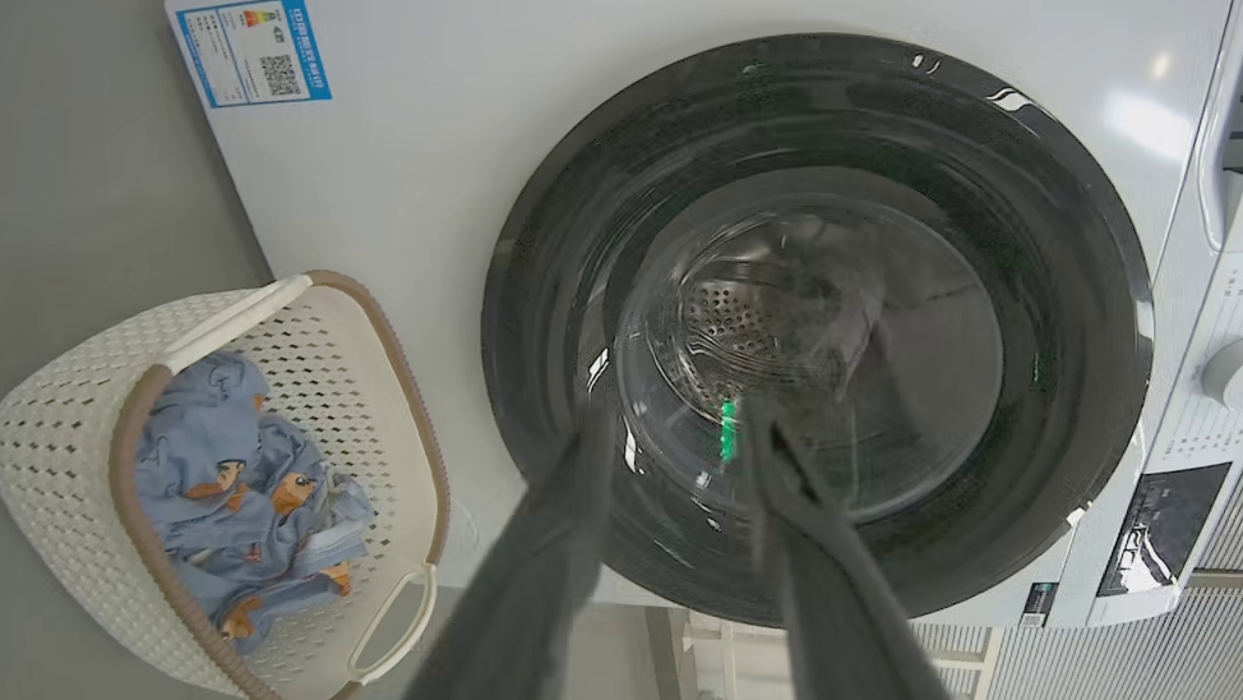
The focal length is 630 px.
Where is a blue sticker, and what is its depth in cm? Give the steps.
Location: (250, 41)
Edges: (246, 2), (260, 102)
Size in pixels = √((260 − 246)² + (102 − 2)²) = 101 px
Physical size ≈ 6.3 cm
Distance = focal length × physical size ÷ size in pixels = 630 × 6.3 ÷ 101 = 39.3 cm
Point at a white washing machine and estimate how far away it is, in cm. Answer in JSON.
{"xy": [908, 171], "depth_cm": 38.2}
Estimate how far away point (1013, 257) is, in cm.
39.5
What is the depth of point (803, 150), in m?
0.382
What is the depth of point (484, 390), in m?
0.522
